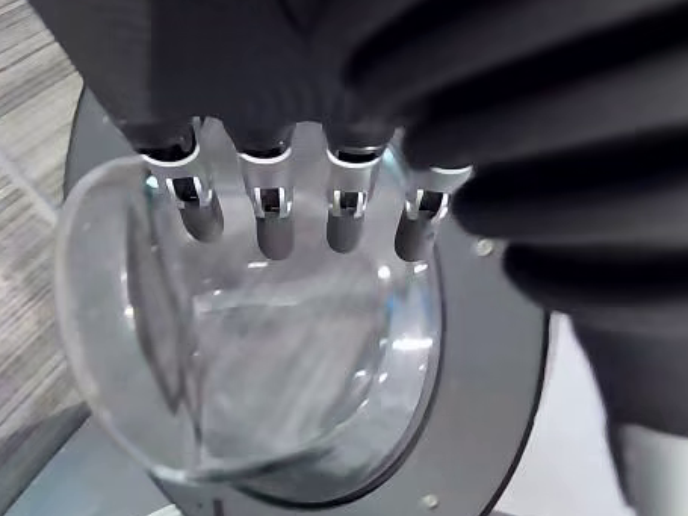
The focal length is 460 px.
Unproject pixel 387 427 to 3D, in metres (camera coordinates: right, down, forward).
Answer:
(0.026, 0.103, 0.267)

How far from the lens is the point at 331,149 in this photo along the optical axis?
0.483ft

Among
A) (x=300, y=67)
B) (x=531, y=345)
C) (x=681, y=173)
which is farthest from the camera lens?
(x=531, y=345)

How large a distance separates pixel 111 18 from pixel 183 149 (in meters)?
0.067

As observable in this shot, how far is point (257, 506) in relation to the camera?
0.360 metres

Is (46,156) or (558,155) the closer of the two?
(558,155)

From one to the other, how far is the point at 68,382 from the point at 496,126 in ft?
2.345

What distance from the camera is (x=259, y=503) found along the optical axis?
0.359m

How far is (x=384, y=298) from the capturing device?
24.7 cm

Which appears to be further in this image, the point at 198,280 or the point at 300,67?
the point at 198,280

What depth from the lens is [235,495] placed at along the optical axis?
14.76 inches

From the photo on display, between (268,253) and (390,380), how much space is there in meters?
0.109

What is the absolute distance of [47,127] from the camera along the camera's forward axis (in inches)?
23.88

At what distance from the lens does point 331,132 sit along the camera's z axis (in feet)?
0.385

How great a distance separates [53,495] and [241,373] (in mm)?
398

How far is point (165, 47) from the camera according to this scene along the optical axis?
0.075m

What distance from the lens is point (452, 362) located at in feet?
0.769

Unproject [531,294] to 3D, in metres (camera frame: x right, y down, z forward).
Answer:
(0.030, 0.006, 0.072)

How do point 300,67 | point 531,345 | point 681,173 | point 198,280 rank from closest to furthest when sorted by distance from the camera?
1. point 681,173
2. point 300,67
3. point 531,345
4. point 198,280

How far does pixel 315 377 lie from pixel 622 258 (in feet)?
0.748

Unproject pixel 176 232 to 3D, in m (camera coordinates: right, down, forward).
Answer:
(-0.099, -0.014, 0.276)

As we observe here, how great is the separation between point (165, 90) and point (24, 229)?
622 millimetres
